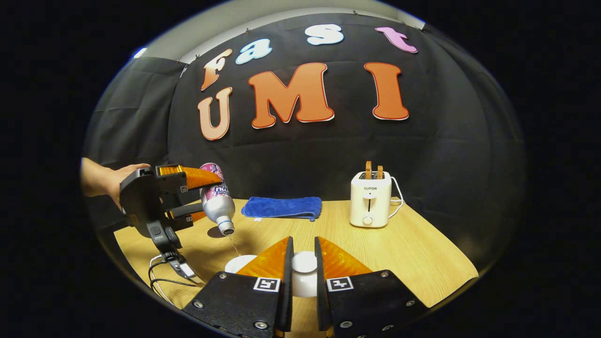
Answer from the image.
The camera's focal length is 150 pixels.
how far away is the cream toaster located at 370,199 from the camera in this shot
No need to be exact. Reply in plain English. Depth: 37 centimetres.
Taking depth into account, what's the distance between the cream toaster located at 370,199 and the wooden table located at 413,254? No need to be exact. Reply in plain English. Somewhere around 21 centimetres.
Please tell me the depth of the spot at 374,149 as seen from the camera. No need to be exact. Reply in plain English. The spot at 374,149 sits about 53 centimetres away.
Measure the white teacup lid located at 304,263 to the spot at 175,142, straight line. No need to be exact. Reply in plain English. About 129 centimetres, straight-line.
